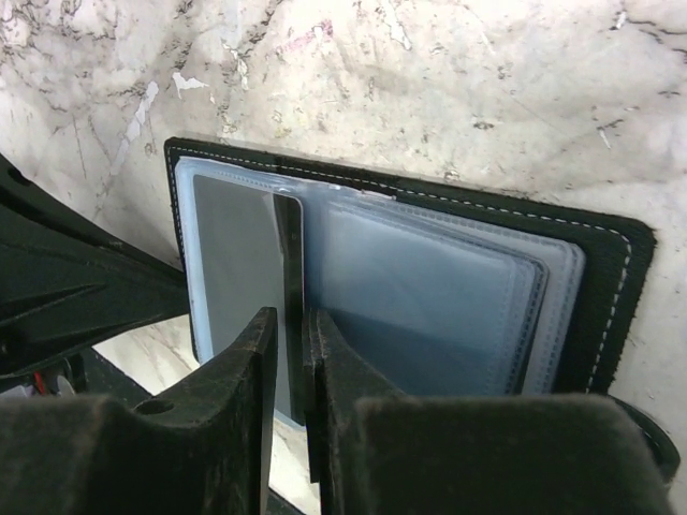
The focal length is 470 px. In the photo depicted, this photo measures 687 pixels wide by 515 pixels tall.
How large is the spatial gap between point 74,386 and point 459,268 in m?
0.319

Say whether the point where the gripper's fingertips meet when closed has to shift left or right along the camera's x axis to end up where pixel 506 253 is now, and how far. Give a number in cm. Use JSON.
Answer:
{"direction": "right", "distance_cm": 5.3}

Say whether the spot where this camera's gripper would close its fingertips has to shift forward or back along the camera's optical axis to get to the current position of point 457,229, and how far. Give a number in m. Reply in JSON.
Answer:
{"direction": "back", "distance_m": 0.034}

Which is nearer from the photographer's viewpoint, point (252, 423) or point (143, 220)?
point (252, 423)

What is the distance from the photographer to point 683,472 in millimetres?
108

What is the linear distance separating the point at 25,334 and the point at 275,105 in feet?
0.427

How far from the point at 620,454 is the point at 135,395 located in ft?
0.975

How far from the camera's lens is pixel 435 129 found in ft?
0.388

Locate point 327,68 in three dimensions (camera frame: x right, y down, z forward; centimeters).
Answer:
(-0.5, -5.3, 13.1)

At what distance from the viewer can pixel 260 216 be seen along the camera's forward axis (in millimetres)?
149

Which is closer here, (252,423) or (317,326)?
(252,423)

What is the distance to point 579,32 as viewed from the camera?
0.095m

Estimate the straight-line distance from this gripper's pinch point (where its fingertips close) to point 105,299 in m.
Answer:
0.080

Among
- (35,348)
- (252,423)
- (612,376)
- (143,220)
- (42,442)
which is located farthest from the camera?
(143,220)

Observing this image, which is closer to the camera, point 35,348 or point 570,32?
point 570,32

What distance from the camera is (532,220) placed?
0.107m

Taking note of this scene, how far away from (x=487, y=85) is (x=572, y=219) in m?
0.035

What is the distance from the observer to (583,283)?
103 mm

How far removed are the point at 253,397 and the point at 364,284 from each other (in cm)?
5.3

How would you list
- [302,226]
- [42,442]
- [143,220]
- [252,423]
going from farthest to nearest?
[143,220], [302,226], [252,423], [42,442]

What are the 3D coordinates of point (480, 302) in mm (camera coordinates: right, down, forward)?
(32, 11, 112)

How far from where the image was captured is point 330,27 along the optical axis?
127 mm

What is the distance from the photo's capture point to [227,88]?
0.514 feet

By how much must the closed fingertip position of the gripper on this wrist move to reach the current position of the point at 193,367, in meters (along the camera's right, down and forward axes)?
(-0.058, 0.035, 0.078)

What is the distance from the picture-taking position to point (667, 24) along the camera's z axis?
3.43 inches

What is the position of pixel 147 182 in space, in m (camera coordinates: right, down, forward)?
(-0.088, -0.033, 0.202)
